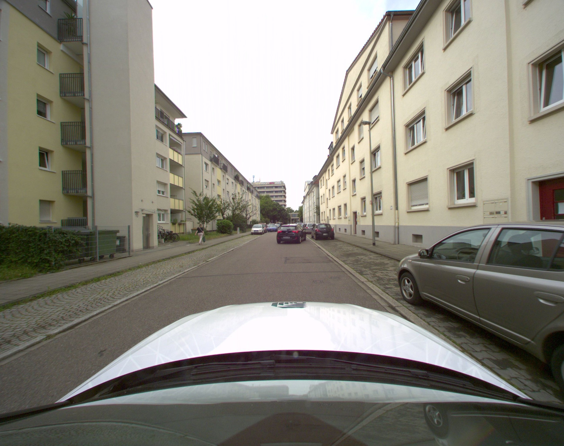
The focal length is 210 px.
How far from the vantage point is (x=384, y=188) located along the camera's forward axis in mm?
13449

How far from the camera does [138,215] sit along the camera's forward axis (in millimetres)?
12585

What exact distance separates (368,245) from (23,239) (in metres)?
14.3

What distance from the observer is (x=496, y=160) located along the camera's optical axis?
21.0 feet

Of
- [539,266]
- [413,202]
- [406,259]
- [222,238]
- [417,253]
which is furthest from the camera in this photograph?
[222,238]

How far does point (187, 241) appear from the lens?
56.7 ft

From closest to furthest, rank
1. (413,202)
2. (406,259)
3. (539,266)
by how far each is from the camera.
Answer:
(539,266)
(406,259)
(413,202)

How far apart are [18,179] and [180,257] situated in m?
8.45

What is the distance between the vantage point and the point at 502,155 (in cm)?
619

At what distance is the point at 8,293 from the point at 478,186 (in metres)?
13.3

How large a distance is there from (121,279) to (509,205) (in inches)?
460

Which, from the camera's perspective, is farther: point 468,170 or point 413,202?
point 413,202

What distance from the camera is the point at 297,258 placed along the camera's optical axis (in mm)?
8930

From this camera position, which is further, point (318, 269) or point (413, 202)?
point (413, 202)

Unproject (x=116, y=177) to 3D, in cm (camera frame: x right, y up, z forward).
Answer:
(-973, 250, 1212)

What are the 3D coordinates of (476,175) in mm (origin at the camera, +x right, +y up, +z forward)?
(6363, 1536, 7060)

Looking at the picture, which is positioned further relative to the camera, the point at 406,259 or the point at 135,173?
the point at 135,173

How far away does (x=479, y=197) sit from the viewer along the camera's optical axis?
276 inches

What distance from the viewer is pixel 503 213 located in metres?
6.23

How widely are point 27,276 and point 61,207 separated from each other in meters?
8.14

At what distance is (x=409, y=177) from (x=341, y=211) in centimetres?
1388

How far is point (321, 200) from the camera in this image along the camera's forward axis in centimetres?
4122

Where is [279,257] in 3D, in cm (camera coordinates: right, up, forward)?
(-31, -156, 946)
